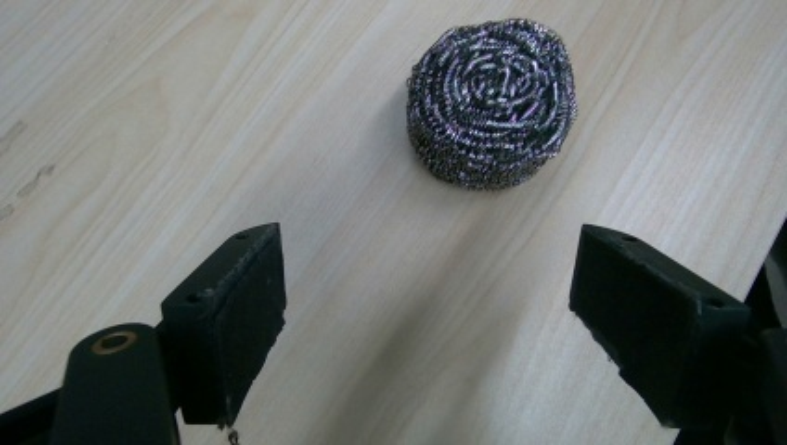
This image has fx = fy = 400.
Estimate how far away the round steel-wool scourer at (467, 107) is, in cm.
13.3
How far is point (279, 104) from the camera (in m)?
0.175
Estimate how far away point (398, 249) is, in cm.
15.9
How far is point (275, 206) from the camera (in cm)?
16.5
